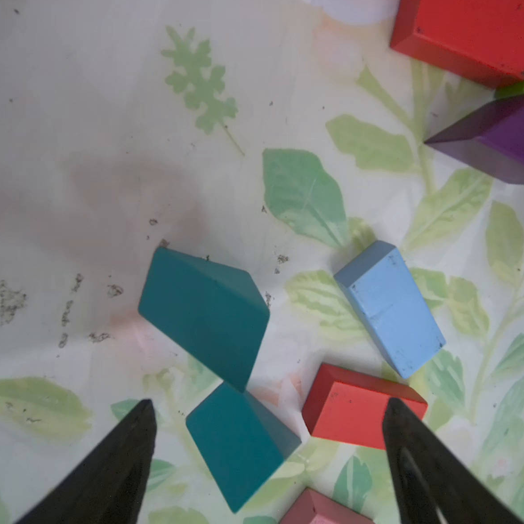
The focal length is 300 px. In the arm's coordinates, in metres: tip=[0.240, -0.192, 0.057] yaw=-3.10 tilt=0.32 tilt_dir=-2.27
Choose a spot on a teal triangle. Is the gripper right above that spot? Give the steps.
Teal triangle: pixel (201, 309)
Where the gripper would land: (251, 338)
Gap right in the image ≈ -0.021 m
Gap up in the image ≈ 0.026 m
Image right, in the arm's axes = (cos(yaw), sin(yaw)) = (cos(-3.10), sin(-3.10)) = (-0.999, -0.042)
Image up, in the arm's axes = (-sin(yaw), cos(yaw)) = (0.042, -0.999)
Move = gap right · image right + gap up · image up = -0.021 · (-0.999, -0.042) + 0.026 · (0.042, -0.999) = (0.022, -0.025) m
Goal = tip + move = (0.240, -0.192) + (0.022, -0.025) = (0.262, -0.217) m
Distance to move = √(0.022² + (-0.025)²) = 0.033 m
Lined up (within 0.02 m)? 0.033 ≥ 0.02, so no
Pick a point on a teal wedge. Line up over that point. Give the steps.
Teal wedge: pixel (238, 443)
Where the gripper would land: (251, 338)
Gap right in the image ≈ -0.010 m
Gap up in the image ≈ -0.038 m
Image right, in the arm's axes = (cos(yaw), sin(yaw)) = (cos(-3.10), sin(-3.10)) = (-0.999, -0.042)
Image up, in the arm's axes = (-sin(yaw), cos(yaw)) = (0.042, -0.999)
Move = gap right · image right + gap up · image up = -0.010 · (-0.999, -0.042) + (-0.038) · (0.042, -0.999) = (0.008, 0.038) m
Goal = tip + move = (0.240, -0.192) + (0.008, 0.038) = (0.248, -0.154) m
Distance to move = √(0.008² + 0.038²) = 0.039 m
Lined up before the move (within 0.02 m)? 0.039 ≥ 0.02, so no
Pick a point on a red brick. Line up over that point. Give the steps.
Red brick: pixel (354, 415)
Where the gripper would land: (251, 338)
Gap right in the image ≈ 0.048 m
Gap up in the image ≈ -0.039 m
Image right, in the arm's axes = (cos(yaw), sin(yaw)) = (cos(-3.10), sin(-3.10)) = (-0.999, -0.042)
Image up, in the arm's axes = (-sin(yaw), cos(yaw)) = (0.042, -0.999)
Move = gap right · image right + gap up · image up = 0.048 · (-0.999, -0.042) + (-0.039) · (0.042, -0.999) = (-0.050, 0.037) m
Goal = tip + move = (0.240, -0.192) + (-0.050, 0.037) = (0.190, -0.155) m
Distance to move = √((-0.050)² + 0.037²) = 0.062 m
Lined up before the move (within 0.02 m)? 0.062 ≥ 0.02, so no
